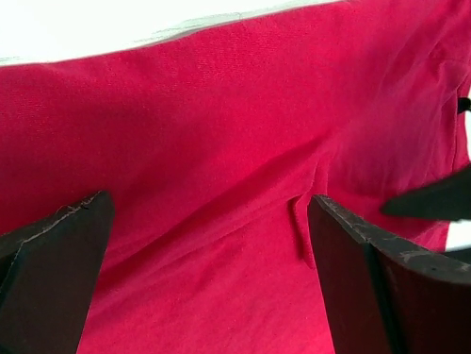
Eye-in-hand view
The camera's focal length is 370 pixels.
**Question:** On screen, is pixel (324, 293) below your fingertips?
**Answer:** Yes

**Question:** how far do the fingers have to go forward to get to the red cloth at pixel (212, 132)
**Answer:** About 3.7 cm

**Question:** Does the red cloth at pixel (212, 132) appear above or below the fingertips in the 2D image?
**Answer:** Above

